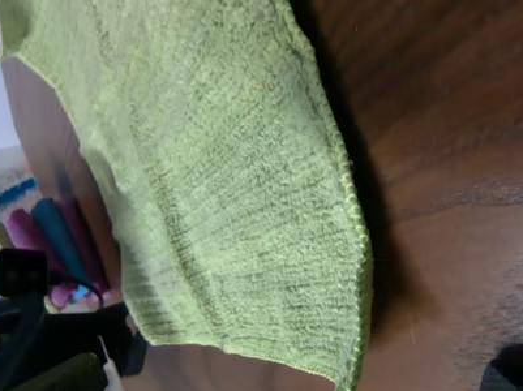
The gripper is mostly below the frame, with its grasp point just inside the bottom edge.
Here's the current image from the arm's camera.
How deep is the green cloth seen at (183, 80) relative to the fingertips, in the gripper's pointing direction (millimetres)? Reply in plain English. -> Measured along the approach axis, the fingertips are short of the green cloth by 98 mm.
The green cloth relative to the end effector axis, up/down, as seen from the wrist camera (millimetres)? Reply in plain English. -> Measured in the wrist cam image, the green cloth's vertical distance from the end effector's aim line is 57 mm up.
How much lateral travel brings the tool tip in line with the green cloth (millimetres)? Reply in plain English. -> The horizontal offset in the image from the tool tip to the green cloth is 41 mm to the left.
